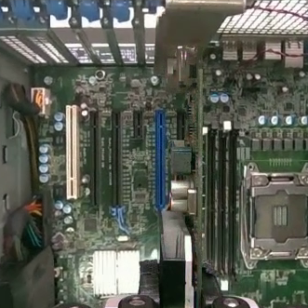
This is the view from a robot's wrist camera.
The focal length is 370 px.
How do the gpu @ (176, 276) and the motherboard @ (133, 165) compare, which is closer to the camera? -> gpu
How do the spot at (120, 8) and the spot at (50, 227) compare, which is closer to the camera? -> spot at (120, 8)
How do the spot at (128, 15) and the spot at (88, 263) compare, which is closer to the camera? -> spot at (128, 15)
